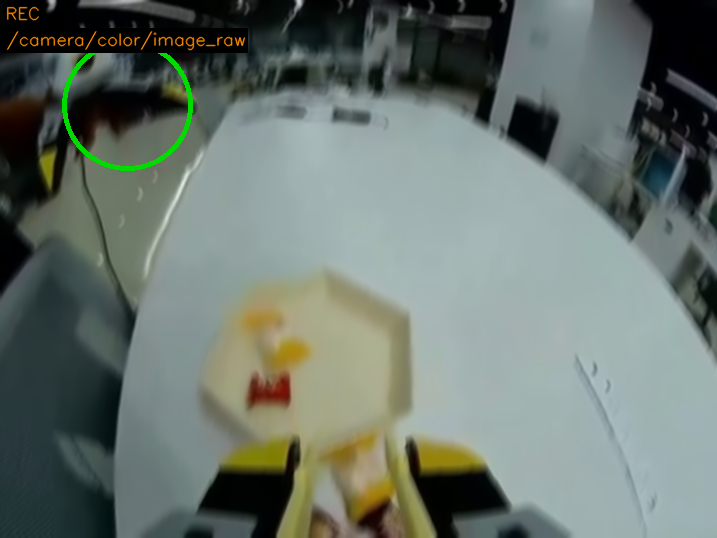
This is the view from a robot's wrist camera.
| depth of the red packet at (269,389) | 26.5 cm |
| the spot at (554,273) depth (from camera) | 48.4 cm |
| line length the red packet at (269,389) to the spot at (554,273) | 50.4 cm |
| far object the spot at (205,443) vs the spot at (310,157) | The spot at (310,157) |
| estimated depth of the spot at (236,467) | 7.3 cm |
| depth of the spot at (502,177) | 79.5 cm |
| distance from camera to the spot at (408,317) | 32.7 cm |
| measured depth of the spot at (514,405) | 29.0 cm |
